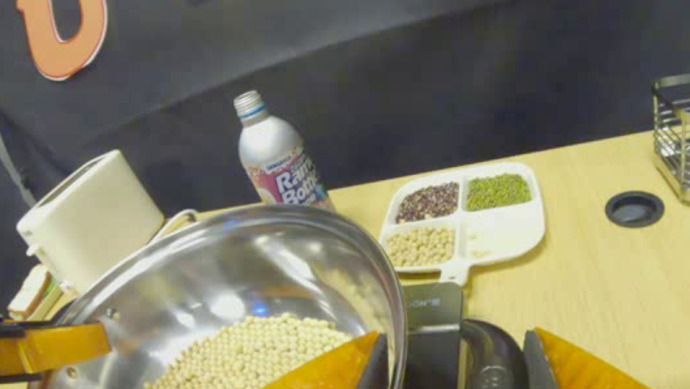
Measure how far the spot at pixel column 498, row 16 and the spot at pixel column 140, row 31 are from each other. Report lengths in cm. Number only. Answer: 61.8
How far would I have to move to get from the spot at pixel column 418, row 51 to the spot at pixel column 346, row 355 in a straight line? Report lengths in cm. Number only. Answer: 51.7
how far away is the spot at pixel column 346, row 355 from the camera in this shot
Report lengths in cm. Number only. Answer: 13.2
What depth does the camera see the spot at pixel column 498, row 16 at? Report lengths in cm. Number only. Answer: 48.5
how far is the spot at pixel column 301, row 333 from the spot at pixel column 103, row 270 in real life
Report lengths in cm. Number only. Answer: 47.0
I want to know how far the spot at pixel column 418, row 51 is from the camera. Report lengths in cm. Number only. Answer: 55.0
Which of the spot at pixel column 445, row 230 or the spot at pixel column 103, row 270 is the shorter distance from the camera? Answer: spot at pixel column 445, row 230
